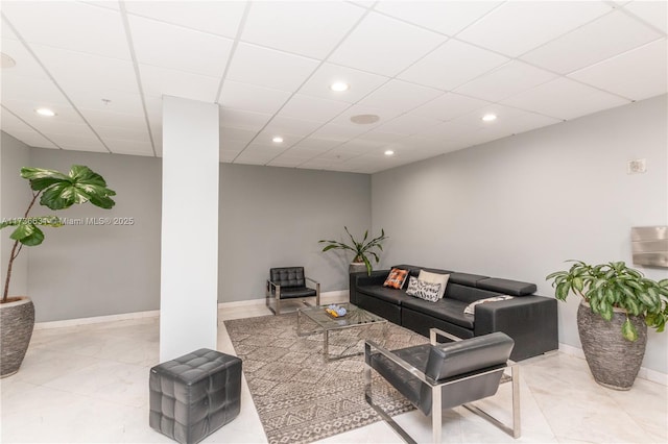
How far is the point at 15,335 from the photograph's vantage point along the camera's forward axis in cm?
330

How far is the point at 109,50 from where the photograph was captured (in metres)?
2.25

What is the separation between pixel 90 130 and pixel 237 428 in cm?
402

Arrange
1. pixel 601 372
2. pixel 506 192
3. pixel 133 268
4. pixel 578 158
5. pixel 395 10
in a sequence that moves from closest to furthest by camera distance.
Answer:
pixel 395 10
pixel 601 372
pixel 578 158
pixel 506 192
pixel 133 268

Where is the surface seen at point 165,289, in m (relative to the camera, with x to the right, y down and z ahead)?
(-1.56, 0.62, 2.96)

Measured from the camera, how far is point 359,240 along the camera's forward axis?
7.37 m

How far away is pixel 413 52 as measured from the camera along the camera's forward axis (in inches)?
91.2

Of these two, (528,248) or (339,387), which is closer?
(339,387)

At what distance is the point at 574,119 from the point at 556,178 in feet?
2.33

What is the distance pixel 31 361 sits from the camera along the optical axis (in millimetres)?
3678

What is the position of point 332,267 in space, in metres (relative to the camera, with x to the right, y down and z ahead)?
(-0.03, 1.01, 7.10)

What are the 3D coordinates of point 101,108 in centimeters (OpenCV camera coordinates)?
(-245, -120, 338)

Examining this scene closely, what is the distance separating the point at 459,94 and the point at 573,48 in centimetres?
93

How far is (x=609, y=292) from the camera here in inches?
114

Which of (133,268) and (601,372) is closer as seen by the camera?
(601,372)

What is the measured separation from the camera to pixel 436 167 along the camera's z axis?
18.8ft

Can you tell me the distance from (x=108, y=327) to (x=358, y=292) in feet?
13.3

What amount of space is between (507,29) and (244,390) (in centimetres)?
358

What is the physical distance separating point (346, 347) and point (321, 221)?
3.32 meters

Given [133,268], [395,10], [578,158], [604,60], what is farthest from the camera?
[133,268]

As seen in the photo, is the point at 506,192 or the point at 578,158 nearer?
the point at 578,158

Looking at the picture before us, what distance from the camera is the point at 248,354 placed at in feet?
12.6

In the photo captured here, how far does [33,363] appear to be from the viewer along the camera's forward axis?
362cm
